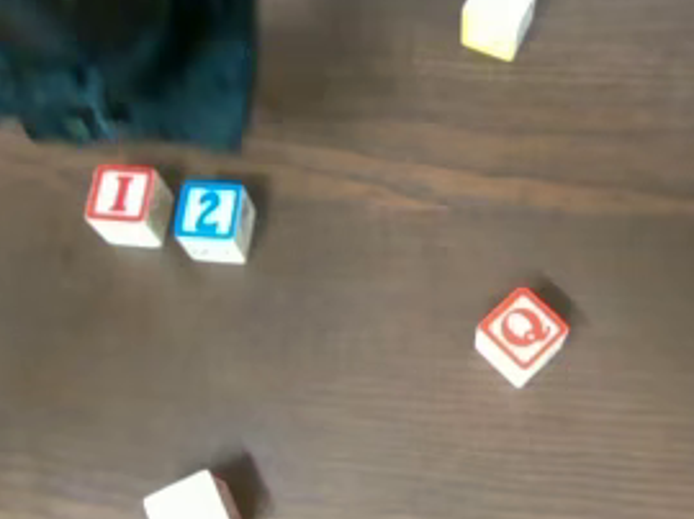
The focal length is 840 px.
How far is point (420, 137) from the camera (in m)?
0.437
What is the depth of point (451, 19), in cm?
45.7
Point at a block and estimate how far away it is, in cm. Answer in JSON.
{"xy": [523, 330], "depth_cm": 37.3}
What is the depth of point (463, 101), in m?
0.442
